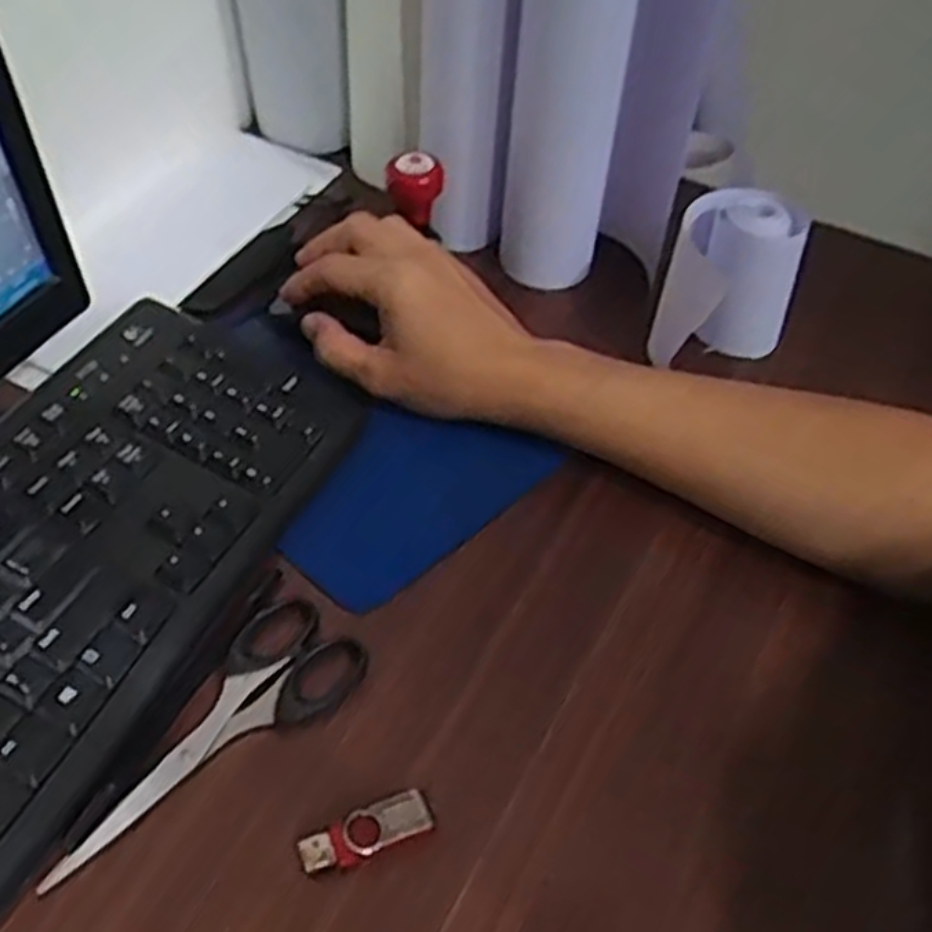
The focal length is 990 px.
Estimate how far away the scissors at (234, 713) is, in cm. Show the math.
Edges: (318, 617), (39, 896)
Actual size across the line of sight ≈ 16.5 cm
Size in the image = √((318 - 39)² + (896 - 617)²) = 395 px
Depth = focal length · actual size / size in the image = 990 · 16.5 / 395 = 41.4 cm
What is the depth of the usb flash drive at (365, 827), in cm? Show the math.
Edges: (300, 863), (428, 804)
Actual size across the line of sight ≈ 5.5 cm
Size in the image = √((428 - 300)² + (863 - 804)²) = 141 px
Depth = focal length · actual size / size in the image = 990 · 5.5 / 141 = 38.6 cm
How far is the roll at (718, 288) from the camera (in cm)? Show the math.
Edges: (716, 190), (667, 367)
Actual size across the line of sight ≈ 10.5 cm
Size in the image = √((716 - 667)² + (367 - 190)²) = 184 px
Depth = focal length · actual size / size in the image = 990 · 10.5 / 184 = 56.5 cm
